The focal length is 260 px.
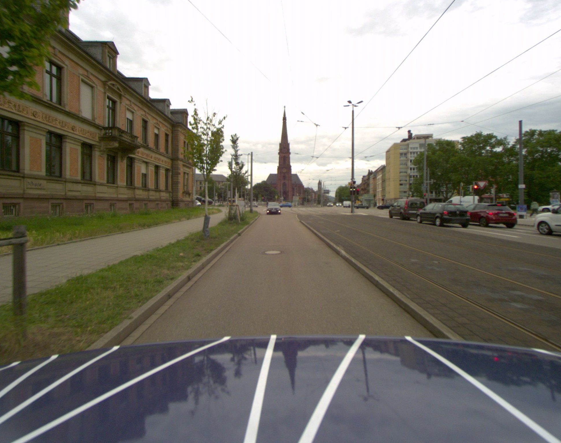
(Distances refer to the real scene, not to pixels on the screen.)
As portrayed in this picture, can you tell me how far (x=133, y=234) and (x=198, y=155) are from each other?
5.47 m

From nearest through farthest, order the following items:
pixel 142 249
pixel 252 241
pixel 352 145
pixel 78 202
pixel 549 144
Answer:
pixel 142 249 < pixel 252 241 < pixel 78 202 < pixel 352 145 < pixel 549 144

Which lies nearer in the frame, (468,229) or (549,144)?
(468,229)

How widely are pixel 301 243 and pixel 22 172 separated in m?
14.5

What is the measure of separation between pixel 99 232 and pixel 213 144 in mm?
5675

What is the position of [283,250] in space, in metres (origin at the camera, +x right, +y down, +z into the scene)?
(0.08, 0.97, 8.90)

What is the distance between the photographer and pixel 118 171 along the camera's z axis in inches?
845

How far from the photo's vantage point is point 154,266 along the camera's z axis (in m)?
6.43

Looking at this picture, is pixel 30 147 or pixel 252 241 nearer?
pixel 252 241

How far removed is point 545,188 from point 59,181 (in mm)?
87506

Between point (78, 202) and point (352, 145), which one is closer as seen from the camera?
point (78, 202)

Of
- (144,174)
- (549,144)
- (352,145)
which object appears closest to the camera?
(144,174)

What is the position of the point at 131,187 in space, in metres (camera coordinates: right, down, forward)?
(-13.15, -2.99, 22.60)

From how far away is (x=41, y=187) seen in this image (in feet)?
45.1

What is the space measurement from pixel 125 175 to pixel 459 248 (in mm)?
23305

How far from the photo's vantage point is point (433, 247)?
8.89 meters

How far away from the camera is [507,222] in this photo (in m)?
15.8

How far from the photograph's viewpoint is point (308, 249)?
29.9 feet

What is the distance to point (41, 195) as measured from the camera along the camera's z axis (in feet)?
45.3

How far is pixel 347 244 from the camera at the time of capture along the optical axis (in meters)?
9.44

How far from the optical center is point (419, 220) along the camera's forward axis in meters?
18.2

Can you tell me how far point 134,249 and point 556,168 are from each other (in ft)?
259

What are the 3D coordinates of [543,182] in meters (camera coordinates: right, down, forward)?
(57.35, -8.53, 58.50)
